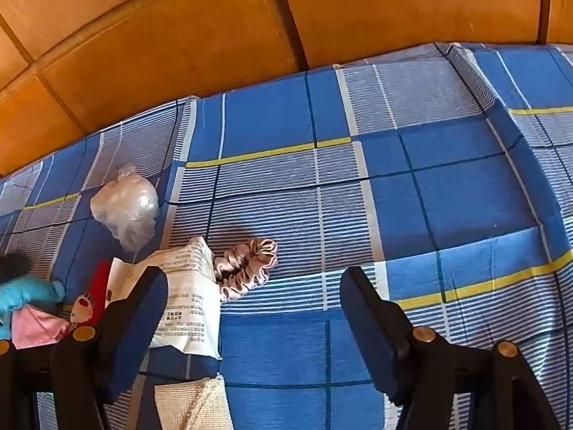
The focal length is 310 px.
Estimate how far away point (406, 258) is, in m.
0.183
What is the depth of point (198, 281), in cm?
18.7
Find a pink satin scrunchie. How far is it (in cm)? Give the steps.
Pixel: (241, 270)
Edge pixels: (236, 246), (255, 287)
Span in pixels = sqrt((255 - 236)**2 + (287 - 246)**2) = 45 px
Real span ~ 3.1 cm
Distance from the camera = focal length * real span / span in pixels = 310 * 3.1 / 45 = 21.4 cm
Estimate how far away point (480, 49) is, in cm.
27.2
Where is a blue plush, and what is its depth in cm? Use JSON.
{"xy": [11, 295], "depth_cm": 21.3}
